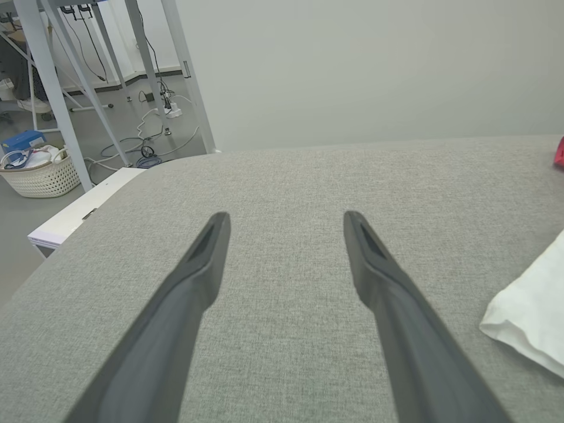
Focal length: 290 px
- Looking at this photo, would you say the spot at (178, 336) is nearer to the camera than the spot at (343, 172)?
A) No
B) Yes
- B)
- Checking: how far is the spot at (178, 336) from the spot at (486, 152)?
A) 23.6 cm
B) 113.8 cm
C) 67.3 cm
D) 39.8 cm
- D)
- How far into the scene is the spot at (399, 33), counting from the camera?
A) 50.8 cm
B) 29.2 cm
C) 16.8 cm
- A)
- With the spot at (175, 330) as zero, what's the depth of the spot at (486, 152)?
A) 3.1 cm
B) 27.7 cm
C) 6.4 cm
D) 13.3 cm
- B)
